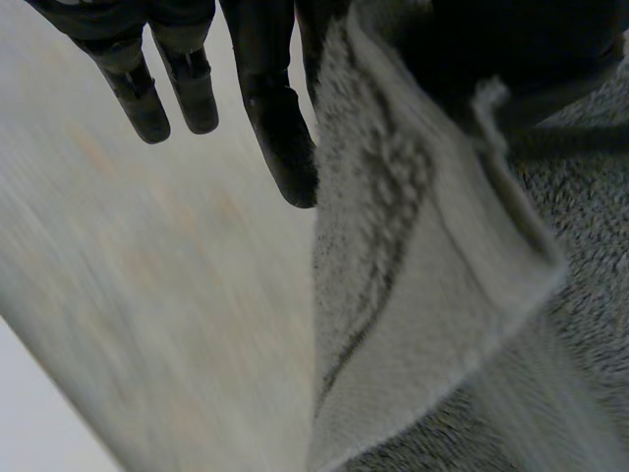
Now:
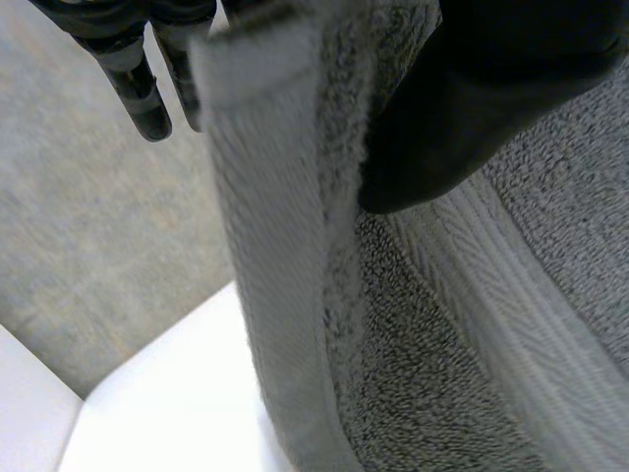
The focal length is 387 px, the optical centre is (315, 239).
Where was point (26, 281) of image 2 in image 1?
[176, 455]
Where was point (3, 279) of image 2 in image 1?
[156, 454]
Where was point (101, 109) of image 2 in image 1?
[245, 271]
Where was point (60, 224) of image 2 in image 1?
[208, 392]
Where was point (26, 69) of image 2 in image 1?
[182, 244]
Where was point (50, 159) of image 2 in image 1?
[200, 327]
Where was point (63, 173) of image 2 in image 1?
[211, 339]
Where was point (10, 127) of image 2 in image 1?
[167, 299]
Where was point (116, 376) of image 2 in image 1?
out of view
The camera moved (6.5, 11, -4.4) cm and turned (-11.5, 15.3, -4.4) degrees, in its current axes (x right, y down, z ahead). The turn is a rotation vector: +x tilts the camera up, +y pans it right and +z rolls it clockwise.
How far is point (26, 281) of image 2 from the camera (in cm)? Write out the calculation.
Same point in image 1: (176, 455)
Lens distortion: small
Corrected for the turn = (176, 455) rotated by (11.5, -15.3, 4.4) degrees = (48, 369)
Parallax in y = 369 - 281 = 88 px
Pixels from centre = 369 - 239 = 130 px
Depth = (focal length * move down - pixels from centre * move ahead) / parallax = (387 * 11 - 130 * (-4.4)) / 88 = (4257 - (-572)) / 88 = 4829 / 88 = 54.9 cm
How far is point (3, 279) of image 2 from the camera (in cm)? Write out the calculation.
Same point in image 1: (156, 454)
Lens distortion: small
Corrected for the turn = (156, 454) rotated by (11.5, -15.3, 4.4) degrees = (24, 369)
Parallax in y = 369 - 279 = 90 px
Pixels from centre = 369 - 239 = 130 px
Depth = (focal length * move down - pixels from centre * move ahead) / parallax = (387 * 11 - 130 * (-4.4)) / 90 = (4257 - (-572)) / 90 = 4829 / 90 = 53.7 cm
